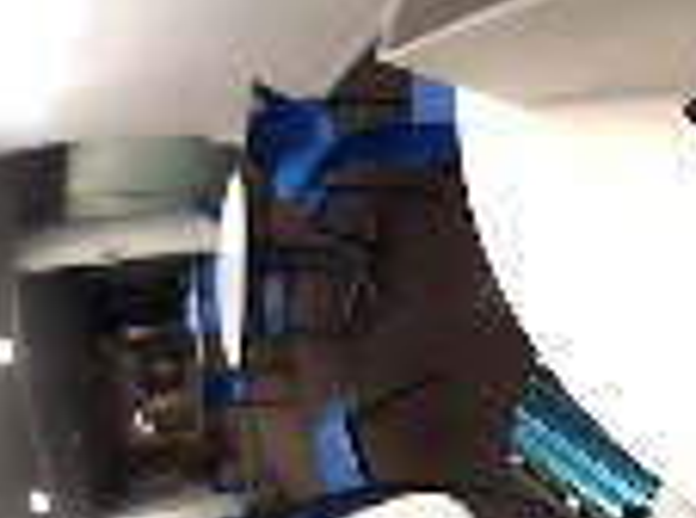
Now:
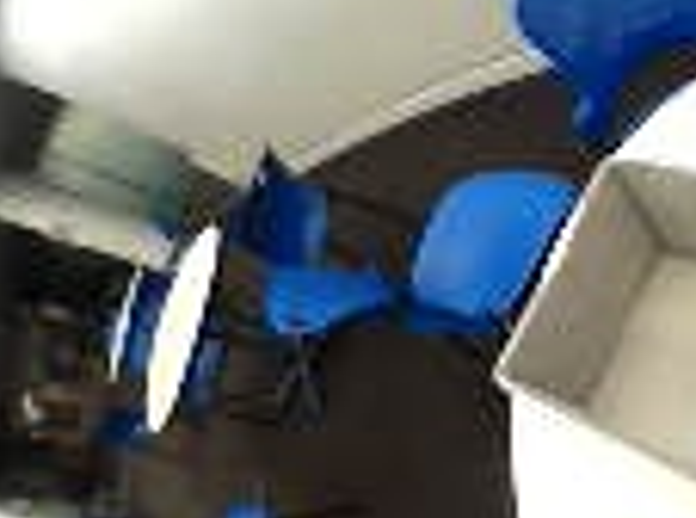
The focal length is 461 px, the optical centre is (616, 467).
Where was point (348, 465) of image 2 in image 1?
[420, 345]
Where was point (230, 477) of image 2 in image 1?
[326, 398]
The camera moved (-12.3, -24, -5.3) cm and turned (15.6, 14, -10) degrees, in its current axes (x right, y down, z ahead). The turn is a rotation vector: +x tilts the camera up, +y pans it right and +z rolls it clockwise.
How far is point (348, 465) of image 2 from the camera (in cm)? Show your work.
Same point in image 1: (420, 345)
Lens distortion: too large to triangulate
Depth by eye ≈ 204.8 cm
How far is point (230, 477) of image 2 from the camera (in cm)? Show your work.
Same point in image 1: (326, 398)
Lens distortion: too large to triangulate
Depth by eye ≈ 261.7 cm
